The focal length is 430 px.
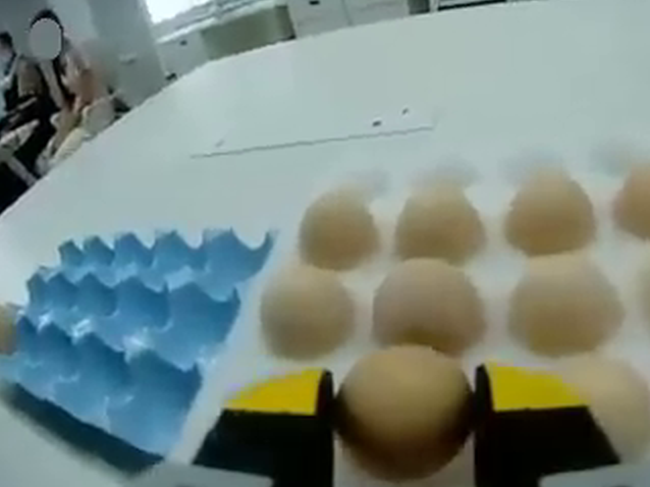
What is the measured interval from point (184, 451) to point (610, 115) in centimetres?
37.6

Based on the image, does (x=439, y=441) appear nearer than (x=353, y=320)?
Yes

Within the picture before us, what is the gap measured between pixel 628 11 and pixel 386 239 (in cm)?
69.7

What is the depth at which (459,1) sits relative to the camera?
203.8 centimetres

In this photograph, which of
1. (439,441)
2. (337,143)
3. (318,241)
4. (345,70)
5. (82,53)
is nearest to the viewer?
(439,441)

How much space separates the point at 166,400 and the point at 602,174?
23.6 cm

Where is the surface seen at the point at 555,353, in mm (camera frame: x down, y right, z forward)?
(41, 76, 129)

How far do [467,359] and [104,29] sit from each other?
453.0 cm

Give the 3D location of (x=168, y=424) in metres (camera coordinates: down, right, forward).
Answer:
(0.084, -0.074, 0.174)

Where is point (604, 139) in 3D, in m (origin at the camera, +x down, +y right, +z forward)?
(-0.073, 0.209, 0.265)

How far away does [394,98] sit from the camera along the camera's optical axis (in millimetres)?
451

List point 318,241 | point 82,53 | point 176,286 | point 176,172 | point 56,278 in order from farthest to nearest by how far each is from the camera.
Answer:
1. point 82,53
2. point 176,172
3. point 56,278
4. point 176,286
5. point 318,241

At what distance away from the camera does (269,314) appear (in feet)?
0.603

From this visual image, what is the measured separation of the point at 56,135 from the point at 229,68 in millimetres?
1707

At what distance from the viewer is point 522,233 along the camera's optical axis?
0.172 meters

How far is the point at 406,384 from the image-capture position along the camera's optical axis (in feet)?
0.338

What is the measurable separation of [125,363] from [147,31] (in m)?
4.839

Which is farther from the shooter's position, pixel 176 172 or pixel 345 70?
pixel 345 70

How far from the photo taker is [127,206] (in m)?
0.445

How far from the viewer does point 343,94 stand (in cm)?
51.4

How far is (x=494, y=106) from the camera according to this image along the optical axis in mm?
363

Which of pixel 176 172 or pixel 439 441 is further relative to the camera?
pixel 176 172

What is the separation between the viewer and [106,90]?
2.052m
